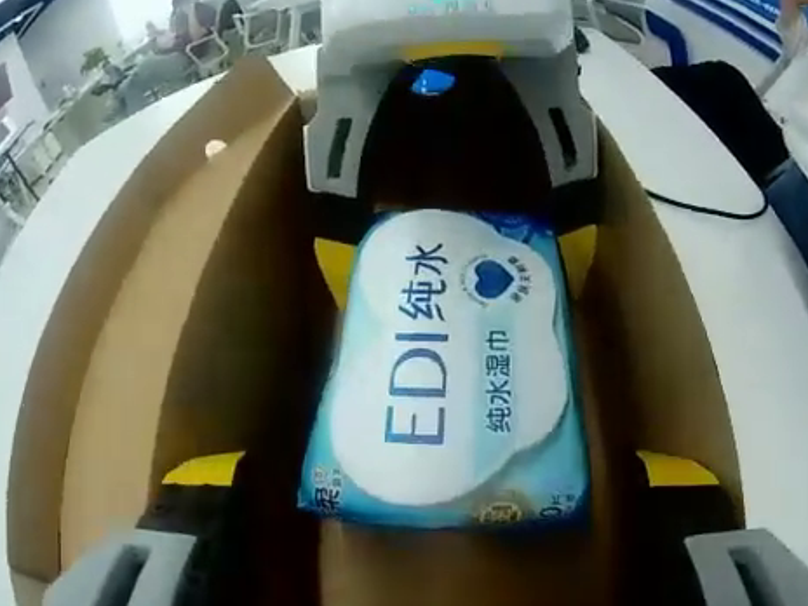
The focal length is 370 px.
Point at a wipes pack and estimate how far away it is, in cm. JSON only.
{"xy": [450, 427], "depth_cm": 10.1}
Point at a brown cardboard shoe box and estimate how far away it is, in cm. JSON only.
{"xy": [197, 309], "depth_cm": 10.1}
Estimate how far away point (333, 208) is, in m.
0.152
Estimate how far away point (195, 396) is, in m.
0.095
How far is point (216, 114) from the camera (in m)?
0.177
